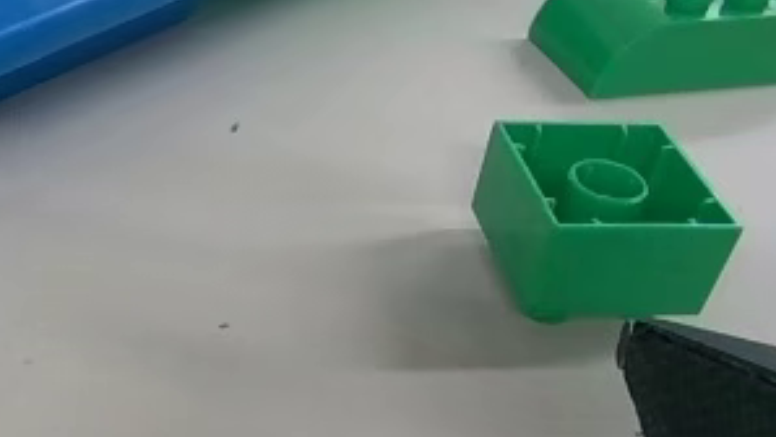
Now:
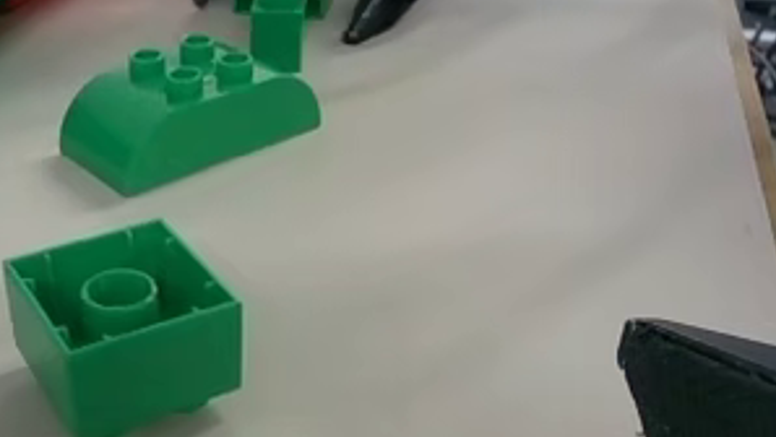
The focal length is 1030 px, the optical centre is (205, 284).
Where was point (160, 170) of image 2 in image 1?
[635, 81]
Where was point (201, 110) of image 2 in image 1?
[699, 29]
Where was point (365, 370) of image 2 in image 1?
out of view
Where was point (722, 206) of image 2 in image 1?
out of view
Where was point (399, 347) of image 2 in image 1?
out of view
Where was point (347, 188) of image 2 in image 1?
out of view
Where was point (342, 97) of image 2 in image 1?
out of view
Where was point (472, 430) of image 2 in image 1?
out of view
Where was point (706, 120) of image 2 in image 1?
out of view
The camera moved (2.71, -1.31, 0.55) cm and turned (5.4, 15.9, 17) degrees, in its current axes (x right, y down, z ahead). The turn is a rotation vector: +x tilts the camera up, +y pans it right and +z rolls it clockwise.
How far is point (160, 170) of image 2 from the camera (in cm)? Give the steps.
In image 1: (635, 81)
Lens distortion: small
Corrected for the turn = (635, 81) rotated by (-5.4, -15.9, -17) degrees = (270, 122)
Shift in x = 270 - 160 = 110 px
Pixels from centre = 270 - 205 = 65 px
Depth = (focal length * move right - pixels from centre * move ahead) / shift = (1030 * 2.71 - 65 * 0.55) / 110 = (2791.3 - 35.75) / 110 = 2755.55 / 110 = 25.1 cm
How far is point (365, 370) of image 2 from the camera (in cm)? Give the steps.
In image 1: out of view, so can't triangulate
Depth ~ 18.4 cm
